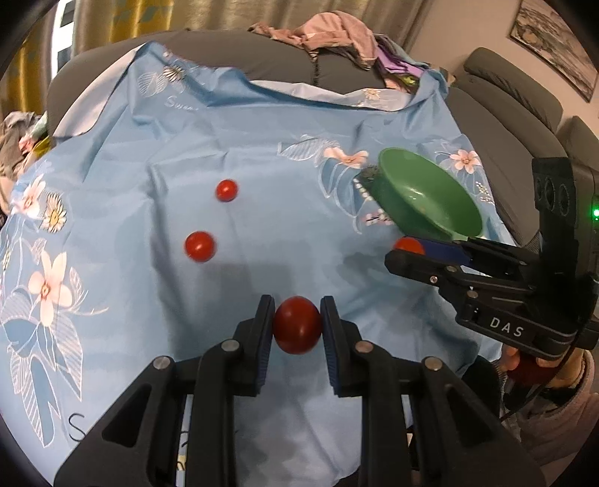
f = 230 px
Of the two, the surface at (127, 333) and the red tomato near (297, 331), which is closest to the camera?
The red tomato near (297, 331)
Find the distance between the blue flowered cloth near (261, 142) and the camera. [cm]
33.6 centimetres
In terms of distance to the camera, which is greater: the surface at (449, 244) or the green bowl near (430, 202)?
The green bowl near (430, 202)
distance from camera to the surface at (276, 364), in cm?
15.8 centimetres
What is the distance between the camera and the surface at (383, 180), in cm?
28.1 centimetres
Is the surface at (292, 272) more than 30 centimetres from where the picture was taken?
No
